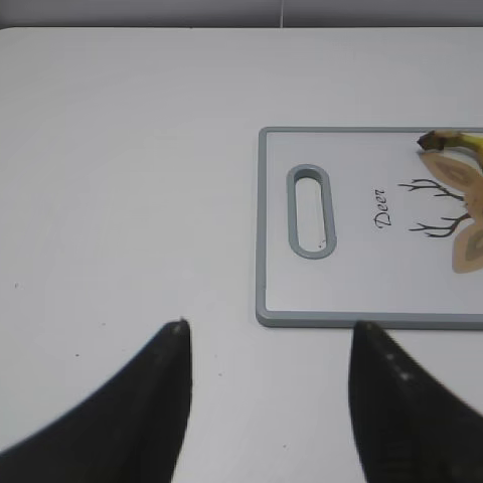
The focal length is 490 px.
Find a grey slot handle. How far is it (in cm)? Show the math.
Position in the image: (300, 171)
Endpoints: (288, 213), (332, 209)
Size in the image = sqrt((332 - 288)**2 + (213 - 209)**2) = 44 px
Real size ~ 4.0 cm
Depth = focal length * real size / size in the image = 490 * 4.0 / 44 = 44.5 cm
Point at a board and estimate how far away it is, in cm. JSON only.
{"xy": [412, 256], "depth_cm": 40.8}
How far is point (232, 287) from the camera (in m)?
0.40
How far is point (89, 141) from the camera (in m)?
0.51
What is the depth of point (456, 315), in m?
0.37
